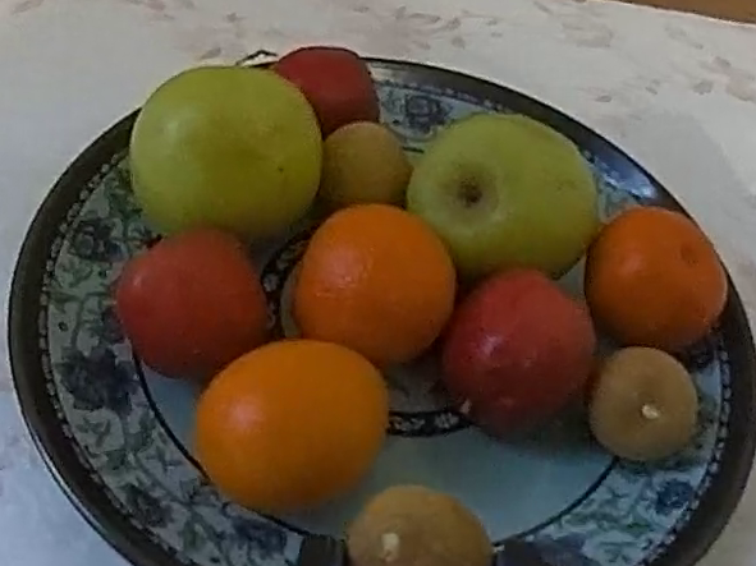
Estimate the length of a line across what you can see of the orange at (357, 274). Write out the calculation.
Real size ≈ 3.2 cm
Endpoints: (303, 253), (451, 310)
Apparent size = √((451 - 303)² + (310 - 253)²) = 159 px
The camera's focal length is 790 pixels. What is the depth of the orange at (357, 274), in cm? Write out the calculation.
Distance from the camera = focal length · real size / apparent size = 790 · 3.2 / 159 = 15.9 cm
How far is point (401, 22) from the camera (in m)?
0.286
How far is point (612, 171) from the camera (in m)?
0.219
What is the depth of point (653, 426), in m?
0.158
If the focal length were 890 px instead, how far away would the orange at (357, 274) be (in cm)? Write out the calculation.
Distance from the camera = focal length · real size / apparent size = 890 · 3.2 / 159 = 17.9 cm
